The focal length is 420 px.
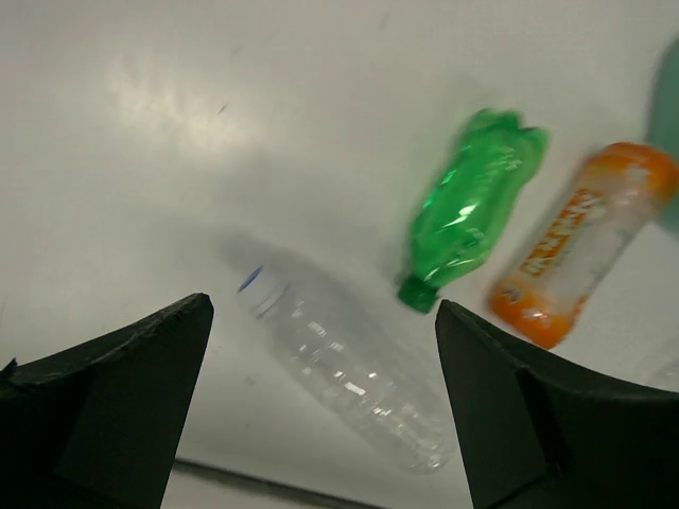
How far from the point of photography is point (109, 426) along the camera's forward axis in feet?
0.286

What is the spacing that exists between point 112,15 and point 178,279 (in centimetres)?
18.0

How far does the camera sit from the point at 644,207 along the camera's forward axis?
1.024ft

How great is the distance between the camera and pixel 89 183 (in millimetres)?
284

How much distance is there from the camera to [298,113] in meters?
0.303

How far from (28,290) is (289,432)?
228mm

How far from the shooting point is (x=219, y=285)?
0.318m

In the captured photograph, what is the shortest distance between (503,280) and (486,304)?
0.118 feet

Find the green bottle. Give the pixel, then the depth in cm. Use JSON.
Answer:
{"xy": [472, 206], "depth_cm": 29.6}

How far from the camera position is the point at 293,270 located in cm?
32.8

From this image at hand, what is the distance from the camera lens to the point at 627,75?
35.7cm

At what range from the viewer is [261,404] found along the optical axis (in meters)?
0.348

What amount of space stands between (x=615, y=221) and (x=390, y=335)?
19.6 centimetres

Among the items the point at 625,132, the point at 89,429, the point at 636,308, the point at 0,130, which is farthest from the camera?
the point at 636,308

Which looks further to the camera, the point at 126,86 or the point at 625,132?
the point at 625,132

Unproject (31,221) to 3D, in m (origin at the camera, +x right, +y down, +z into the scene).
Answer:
(-0.210, -0.026, 0.281)

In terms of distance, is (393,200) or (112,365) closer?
(112,365)

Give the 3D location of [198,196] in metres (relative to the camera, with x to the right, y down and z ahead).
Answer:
(-0.102, -0.045, 0.301)
